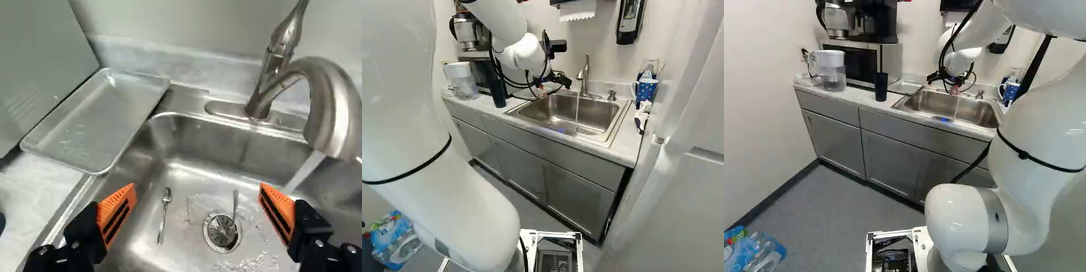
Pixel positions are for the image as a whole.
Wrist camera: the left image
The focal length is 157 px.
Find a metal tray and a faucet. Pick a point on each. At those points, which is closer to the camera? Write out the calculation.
Metal tray: pixel (101, 121), depth ≈ 39.5 cm
Faucet: pixel (337, 111), depth ≈ 14.2 cm
Depths: 14.2 < 39.5
Closer: faucet
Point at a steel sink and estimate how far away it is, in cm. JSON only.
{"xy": [169, 270], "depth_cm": 40.8}
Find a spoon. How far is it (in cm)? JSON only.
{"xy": [164, 214], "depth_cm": 47.8}
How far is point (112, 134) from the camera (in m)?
0.37
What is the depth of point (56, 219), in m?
0.28
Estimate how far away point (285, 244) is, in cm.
12.8
